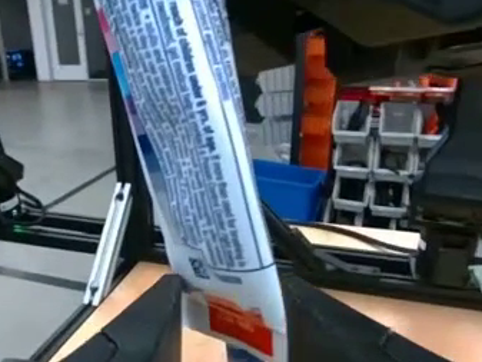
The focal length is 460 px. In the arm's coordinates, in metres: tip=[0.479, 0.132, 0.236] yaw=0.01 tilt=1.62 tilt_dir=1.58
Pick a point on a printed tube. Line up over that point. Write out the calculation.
Printed tube: at (186, 155)
Where the gripper would land: (225, 289)
Offset right in the picture: about -0.008 m
Offset up in the picture: about -0.005 m, after correcting for the viewing angle (in raw pixels, the point is above the landing spot)
Picture right, in the arm's axes = (cos(yaw), sin(yaw)) = (cos(0.01), sin(0.01)) = (1.000, 0.010)
Picture up, in the arm's axes = (-sin(yaw), cos(yaw)) = (-0.010, 1.000)
Move = offset right * picture right + offset up * picture up = -0.008 * (1.000, 0.010) + (-0.005) * (-0.010, 1.000) = (-0.008, -0.005) m
Target = tip + move = (0.479, 0.132) + (-0.008, -0.005) = (0.471, 0.127) m
Distance to move = sqrt((-0.008)^2 + (-0.005)^2) = 0.009 m
Already lined up (within 0.02 m)? 0.009 < 0.02, so yes
